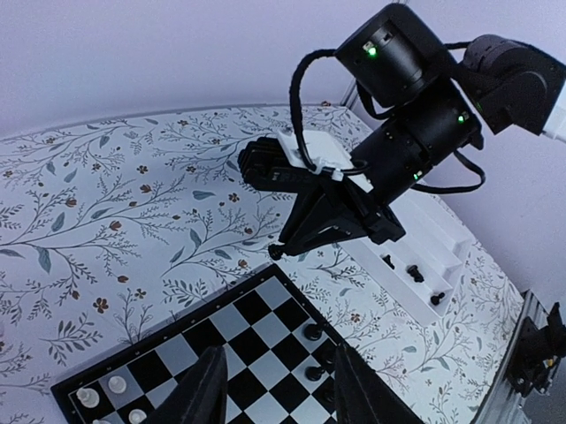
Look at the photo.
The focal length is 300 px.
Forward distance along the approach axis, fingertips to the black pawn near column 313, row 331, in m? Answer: That'd be 0.159 meters.
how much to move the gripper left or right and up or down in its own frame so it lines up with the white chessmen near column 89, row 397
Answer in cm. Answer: Go 16.1 centimeters to the left and 13.7 centimeters down.
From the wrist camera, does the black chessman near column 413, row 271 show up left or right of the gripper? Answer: Right, as far as I can tell.
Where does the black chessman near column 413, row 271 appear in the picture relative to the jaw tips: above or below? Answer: The black chessman near column 413, row 271 appears above the jaw tips in the picture.
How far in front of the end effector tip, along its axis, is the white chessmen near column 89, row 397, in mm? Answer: Something like 34 millimeters.
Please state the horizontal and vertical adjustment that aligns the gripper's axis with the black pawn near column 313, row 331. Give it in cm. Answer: The alignment correction needed for the black pawn near column 313, row 331 in the end effector's frame is 3.5 centimeters to the right and 16.8 centimeters down.
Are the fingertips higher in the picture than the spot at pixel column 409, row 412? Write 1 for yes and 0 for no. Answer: 1.
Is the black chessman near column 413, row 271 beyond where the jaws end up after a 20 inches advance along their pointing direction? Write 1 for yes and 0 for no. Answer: 0
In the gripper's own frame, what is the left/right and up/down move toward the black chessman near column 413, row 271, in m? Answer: In the gripper frame, pointing the fingers straight at the black chessman near column 413, row 271 calls for a shift of 0.210 meters to the right and 0.194 meters down.
